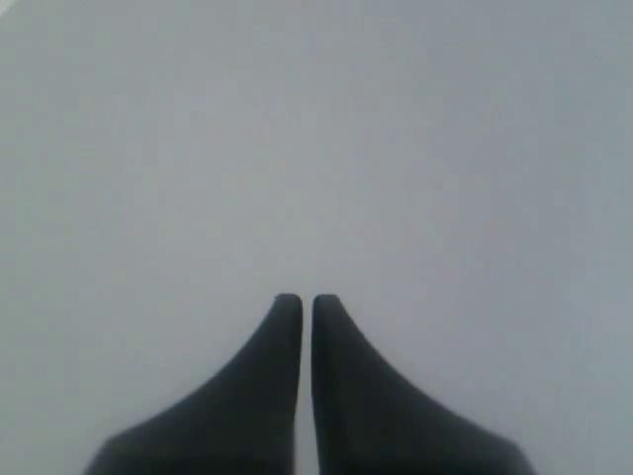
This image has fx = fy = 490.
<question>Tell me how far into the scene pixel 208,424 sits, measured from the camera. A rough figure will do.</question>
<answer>6 centimetres</answer>
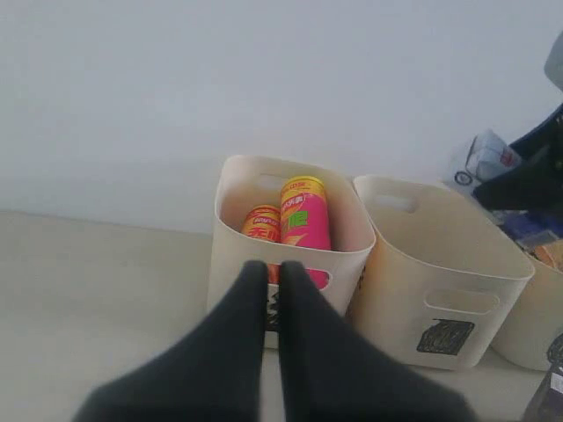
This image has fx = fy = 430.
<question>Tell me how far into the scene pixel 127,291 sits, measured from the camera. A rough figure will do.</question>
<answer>53 centimetres</answer>
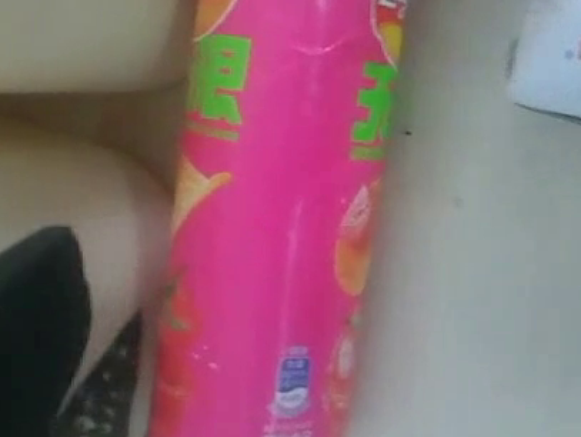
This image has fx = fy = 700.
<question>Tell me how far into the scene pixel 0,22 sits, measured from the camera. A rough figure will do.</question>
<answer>17 centimetres</answer>
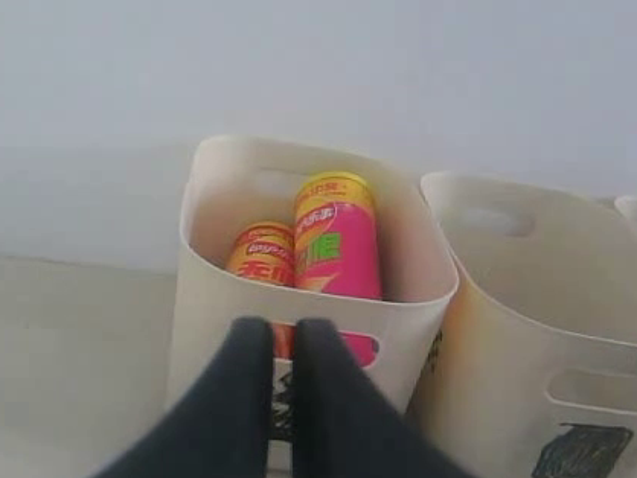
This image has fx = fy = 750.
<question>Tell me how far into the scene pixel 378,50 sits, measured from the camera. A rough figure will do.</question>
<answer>60 centimetres</answer>
